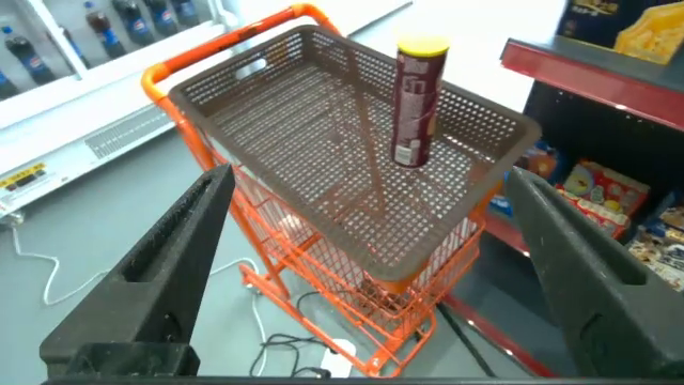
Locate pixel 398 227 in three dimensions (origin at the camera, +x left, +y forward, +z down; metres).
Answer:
(-0.084, 0.534, 0.047)

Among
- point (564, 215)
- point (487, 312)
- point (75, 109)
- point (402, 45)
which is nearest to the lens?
point (564, 215)

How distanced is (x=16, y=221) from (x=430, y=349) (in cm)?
194.5

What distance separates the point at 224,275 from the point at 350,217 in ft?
3.402

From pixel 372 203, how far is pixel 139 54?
1.649 metres

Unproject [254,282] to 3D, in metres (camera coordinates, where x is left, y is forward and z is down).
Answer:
(0.323, 1.272, 0.315)

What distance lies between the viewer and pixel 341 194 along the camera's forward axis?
22.86 inches

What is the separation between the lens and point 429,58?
42.5 centimetres

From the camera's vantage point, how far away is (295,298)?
1302 mm

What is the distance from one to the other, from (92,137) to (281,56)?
137.7 centimetres

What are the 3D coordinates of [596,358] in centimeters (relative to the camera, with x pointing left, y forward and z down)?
(-6.0, 8.1, 3.8)

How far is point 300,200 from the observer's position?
0.480 m

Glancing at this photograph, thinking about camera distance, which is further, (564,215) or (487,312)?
(487,312)

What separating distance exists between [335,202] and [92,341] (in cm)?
50.7

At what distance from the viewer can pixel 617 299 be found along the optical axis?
0.249 feet

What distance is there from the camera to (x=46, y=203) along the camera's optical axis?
5.647 ft

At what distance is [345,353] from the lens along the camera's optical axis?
1129 mm

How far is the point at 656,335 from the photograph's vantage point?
68 millimetres

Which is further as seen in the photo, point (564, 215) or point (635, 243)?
point (635, 243)

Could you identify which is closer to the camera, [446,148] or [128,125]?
[446,148]

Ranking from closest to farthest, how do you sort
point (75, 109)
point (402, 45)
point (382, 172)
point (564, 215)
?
point (564, 215)
point (402, 45)
point (382, 172)
point (75, 109)

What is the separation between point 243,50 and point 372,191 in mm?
444

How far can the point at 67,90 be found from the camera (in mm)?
1520
